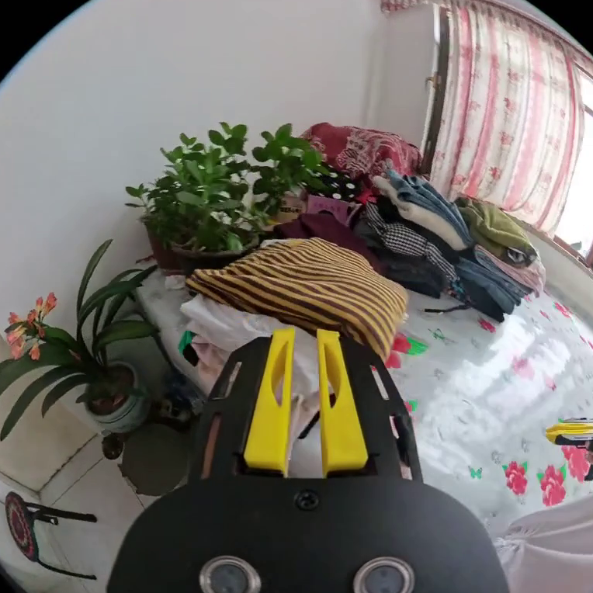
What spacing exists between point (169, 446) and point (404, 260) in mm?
1474

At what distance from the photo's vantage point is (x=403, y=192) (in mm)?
779

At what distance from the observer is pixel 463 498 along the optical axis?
0.229m

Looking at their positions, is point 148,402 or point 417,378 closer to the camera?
point 417,378

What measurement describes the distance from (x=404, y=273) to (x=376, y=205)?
33.7 centimetres

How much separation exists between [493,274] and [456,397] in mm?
674

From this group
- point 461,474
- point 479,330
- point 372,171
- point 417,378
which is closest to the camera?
point 461,474

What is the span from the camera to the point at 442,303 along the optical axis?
2.832ft

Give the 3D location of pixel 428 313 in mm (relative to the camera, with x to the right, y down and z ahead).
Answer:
(539, 54, 789)

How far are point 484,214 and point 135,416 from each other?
1.955 meters

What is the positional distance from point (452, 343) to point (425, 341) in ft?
0.393

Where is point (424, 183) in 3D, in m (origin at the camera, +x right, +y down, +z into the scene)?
(0.509, -0.484, 0.745)

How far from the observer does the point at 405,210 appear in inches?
30.92

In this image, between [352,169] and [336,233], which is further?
[352,169]

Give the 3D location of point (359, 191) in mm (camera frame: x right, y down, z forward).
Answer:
(374, -659, 1245)

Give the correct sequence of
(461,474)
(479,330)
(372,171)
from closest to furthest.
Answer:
(461,474), (479,330), (372,171)

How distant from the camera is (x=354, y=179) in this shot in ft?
4.216

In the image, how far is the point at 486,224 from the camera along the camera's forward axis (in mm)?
693

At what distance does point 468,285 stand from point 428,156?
1.314 metres

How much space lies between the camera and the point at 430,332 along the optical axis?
686 millimetres

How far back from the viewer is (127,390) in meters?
0.812

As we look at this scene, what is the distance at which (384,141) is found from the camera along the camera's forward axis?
118.8 cm

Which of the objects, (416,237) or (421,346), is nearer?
(421,346)
